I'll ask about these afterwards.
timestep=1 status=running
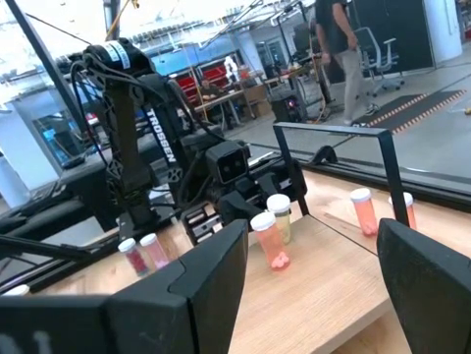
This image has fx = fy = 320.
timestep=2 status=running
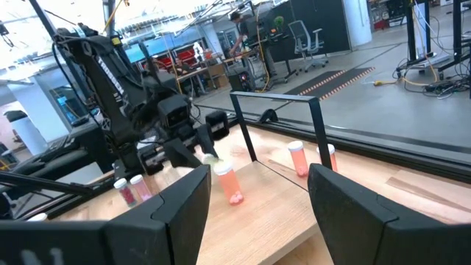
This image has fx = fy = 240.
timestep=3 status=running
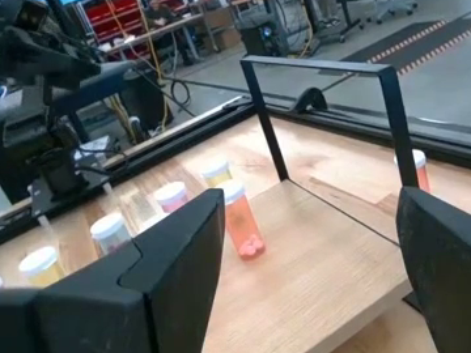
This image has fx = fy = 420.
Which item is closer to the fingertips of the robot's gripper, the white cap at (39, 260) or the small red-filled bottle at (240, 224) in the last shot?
small red-filled bottle
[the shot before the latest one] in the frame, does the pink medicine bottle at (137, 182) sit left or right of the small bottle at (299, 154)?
left
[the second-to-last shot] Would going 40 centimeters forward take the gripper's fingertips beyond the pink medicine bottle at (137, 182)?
yes
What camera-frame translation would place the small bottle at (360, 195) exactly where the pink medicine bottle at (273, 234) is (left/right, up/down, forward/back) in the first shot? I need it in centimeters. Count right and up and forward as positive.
-10.5, -4.4, -1.6
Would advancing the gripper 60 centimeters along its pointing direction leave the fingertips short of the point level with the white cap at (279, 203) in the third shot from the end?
no
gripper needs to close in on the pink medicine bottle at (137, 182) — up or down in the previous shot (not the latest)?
down
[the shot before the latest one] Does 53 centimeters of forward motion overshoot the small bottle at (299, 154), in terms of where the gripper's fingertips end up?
yes
